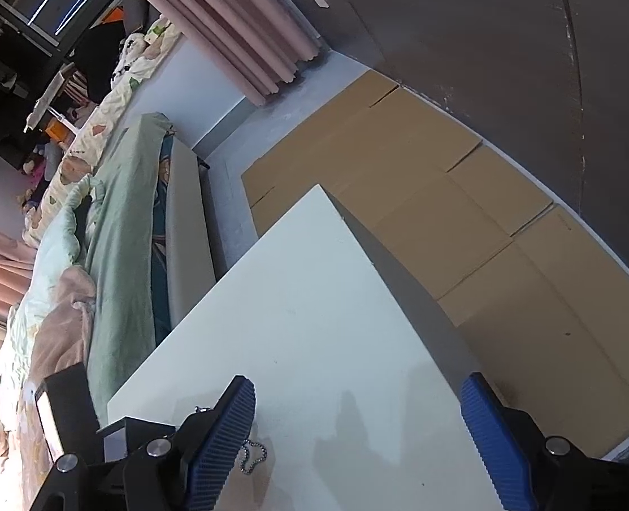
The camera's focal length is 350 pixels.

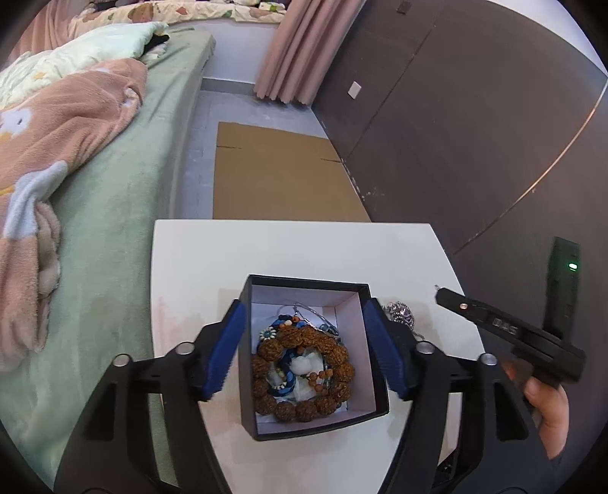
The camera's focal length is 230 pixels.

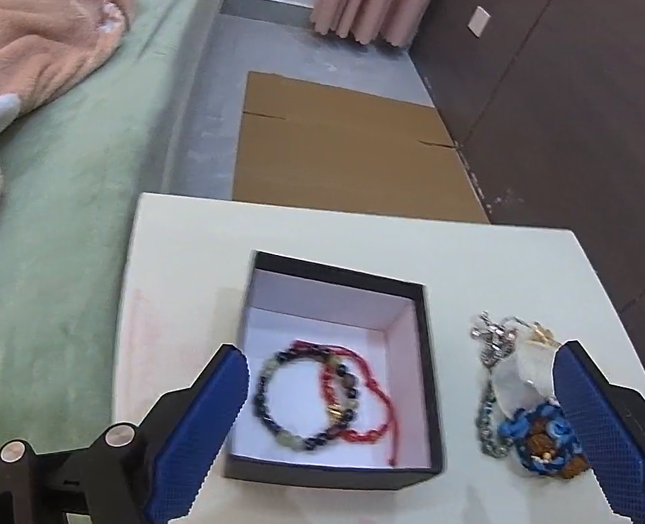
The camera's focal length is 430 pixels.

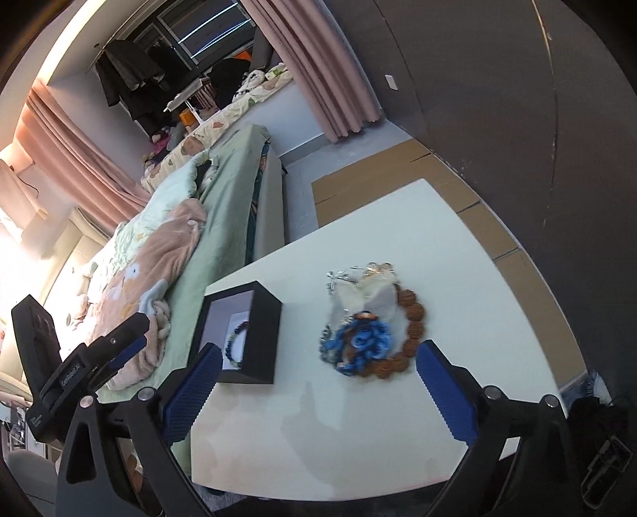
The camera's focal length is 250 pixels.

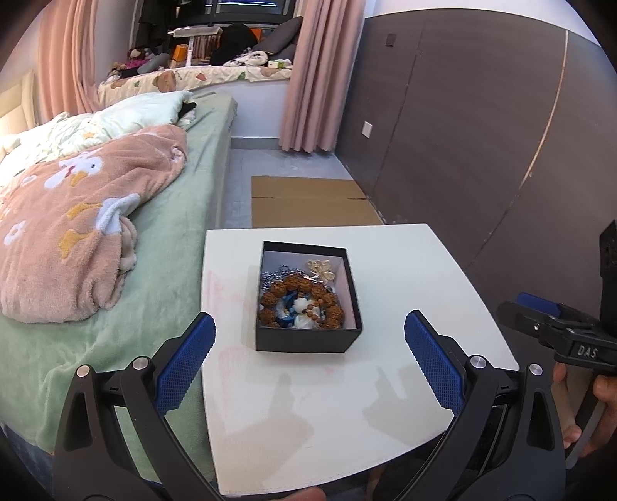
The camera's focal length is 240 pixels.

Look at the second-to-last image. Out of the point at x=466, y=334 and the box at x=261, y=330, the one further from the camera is the box at x=261, y=330.
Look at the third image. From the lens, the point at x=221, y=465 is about 8.6 inches away.
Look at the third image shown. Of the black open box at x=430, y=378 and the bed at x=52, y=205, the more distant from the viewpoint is the bed.
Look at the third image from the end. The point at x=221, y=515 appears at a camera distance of 7.9 inches.
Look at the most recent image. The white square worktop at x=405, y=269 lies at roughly 14.8 inches from the camera.
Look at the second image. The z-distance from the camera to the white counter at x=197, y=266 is 8.2 inches.
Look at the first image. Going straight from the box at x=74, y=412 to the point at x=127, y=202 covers 34.4 inches.
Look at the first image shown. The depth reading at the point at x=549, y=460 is 2.3 inches.
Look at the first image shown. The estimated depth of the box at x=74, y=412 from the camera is 5.4 inches.
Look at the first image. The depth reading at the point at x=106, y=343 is 21.5 inches.
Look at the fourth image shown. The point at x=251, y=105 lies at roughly 53.8 inches from the camera.
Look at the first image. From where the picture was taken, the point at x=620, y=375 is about 15.1 inches away.
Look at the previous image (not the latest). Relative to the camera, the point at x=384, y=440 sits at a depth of 7.1 inches.
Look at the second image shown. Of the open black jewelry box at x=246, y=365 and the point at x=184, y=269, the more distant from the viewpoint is the point at x=184, y=269.
